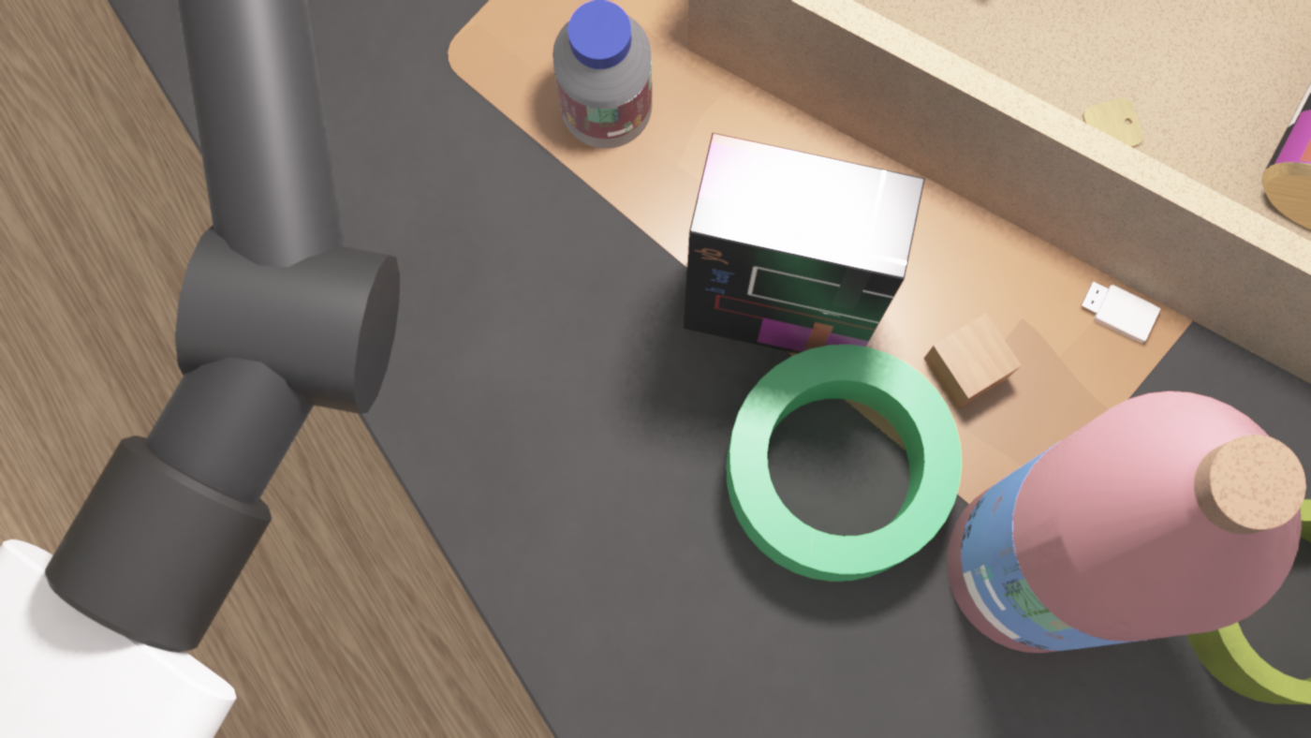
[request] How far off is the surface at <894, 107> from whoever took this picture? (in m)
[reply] 0.792 metres
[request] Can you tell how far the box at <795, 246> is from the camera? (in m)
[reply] 0.662 metres
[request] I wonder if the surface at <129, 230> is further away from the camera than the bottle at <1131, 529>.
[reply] yep
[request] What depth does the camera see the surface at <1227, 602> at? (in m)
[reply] 0.560 metres
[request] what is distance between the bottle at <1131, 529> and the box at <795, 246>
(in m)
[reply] 0.185 metres
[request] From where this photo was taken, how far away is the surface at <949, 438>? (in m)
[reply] 0.775 metres
